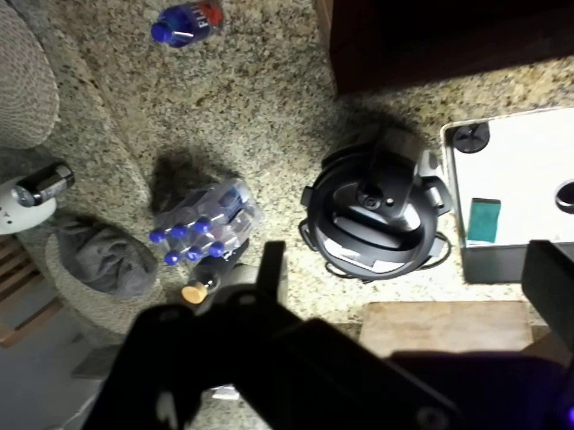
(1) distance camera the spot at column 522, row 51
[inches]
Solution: Roughly 31 inches from the viewpoint.
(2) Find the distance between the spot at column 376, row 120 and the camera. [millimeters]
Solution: 879 millimeters from the camera.
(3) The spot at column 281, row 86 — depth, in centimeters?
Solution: Estimated at 92 centimeters.
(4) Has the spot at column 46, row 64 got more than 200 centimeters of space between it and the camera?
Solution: no
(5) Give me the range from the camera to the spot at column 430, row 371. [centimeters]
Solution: I'd estimate 9 centimeters.
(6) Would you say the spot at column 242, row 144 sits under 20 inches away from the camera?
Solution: no
